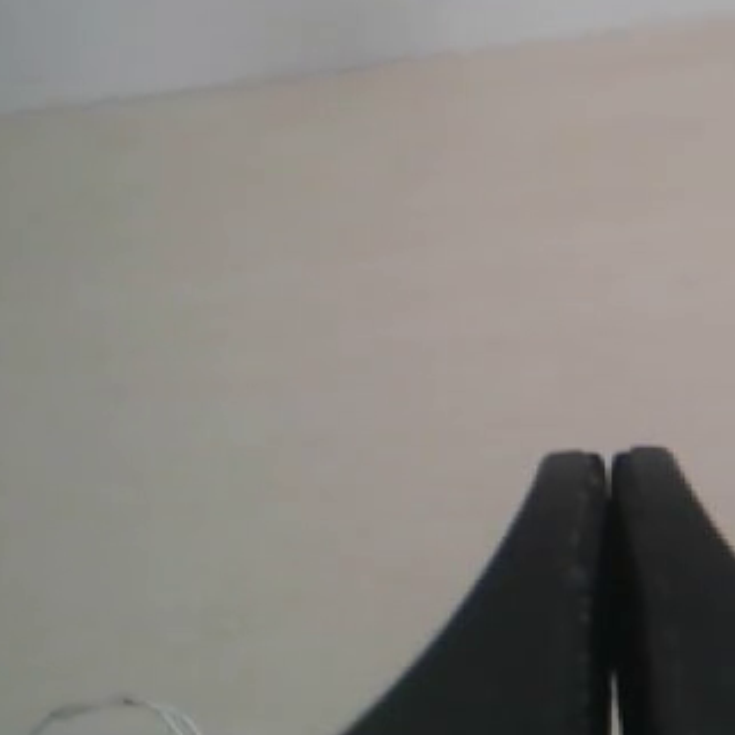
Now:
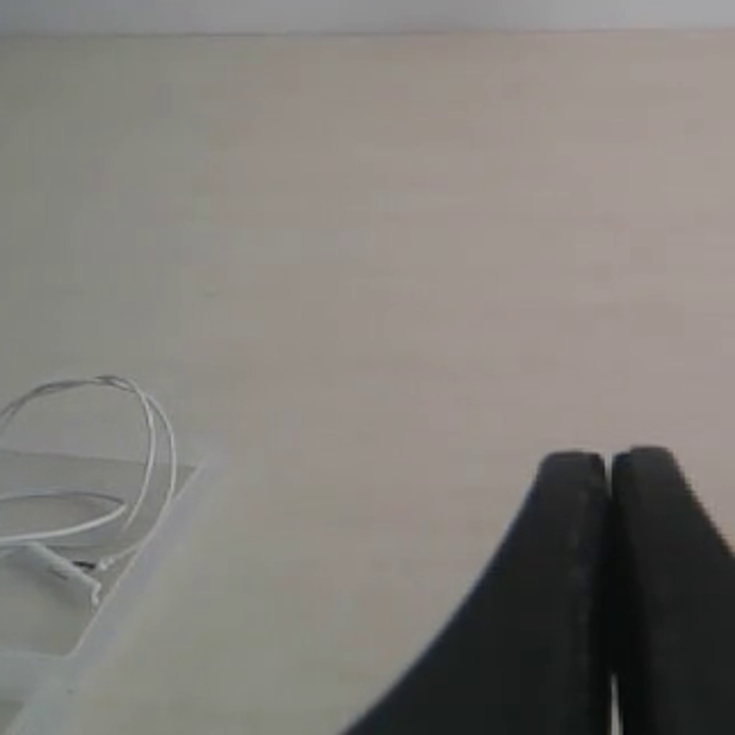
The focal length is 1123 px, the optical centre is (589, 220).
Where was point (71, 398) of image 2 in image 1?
[89, 679]
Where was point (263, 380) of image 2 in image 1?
[274, 624]
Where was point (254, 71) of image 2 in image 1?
[156, 175]
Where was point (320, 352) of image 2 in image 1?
[322, 578]
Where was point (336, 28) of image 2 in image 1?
[228, 98]
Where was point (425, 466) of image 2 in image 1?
hidden
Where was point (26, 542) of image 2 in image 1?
out of view
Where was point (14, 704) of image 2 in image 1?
out of view
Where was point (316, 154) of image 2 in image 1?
[251, 292]
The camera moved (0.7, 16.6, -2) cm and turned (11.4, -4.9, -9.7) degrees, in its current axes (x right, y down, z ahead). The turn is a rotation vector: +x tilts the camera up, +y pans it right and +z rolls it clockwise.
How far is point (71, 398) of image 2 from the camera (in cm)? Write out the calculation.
Match in image 1: (89, 679)
Lens distortion: small
Without the rotation = (89, 679) rotated by (-11.4, 4.9, 9.7) degrees = (64, 848)
Disparity in y = 848 - 398 = 450 px
Pixels from centre = 848 - 220 = 628 px
Depth = (focal length × move down - pixels from centre × move ahead) / disparity = (1123 × 16.6 - 628 × (-2)) / 450 = (18641.8 - (-1256)) / 450 = 19897.8 / 450 = 44.2 cm
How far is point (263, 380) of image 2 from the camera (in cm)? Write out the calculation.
Match in image 1: (274, 624)
Lens distortion: small
Without the rotation = (274, 624) rotated by (-11.4, 4.9, 9.7) degrees = (264, 827)
Disparity in y = 827 - 380 = 447 px
Pixels from centre = 827 - 220 = 607 px
Depth = (focal length × move down - pixels from centre × move ahead) / disparity = (1123 × 16.6 - 607 × (-2)) / 447 = (18641.8 - (-1214)) / 447 = 19855.8 / 447 = 44.4 cm
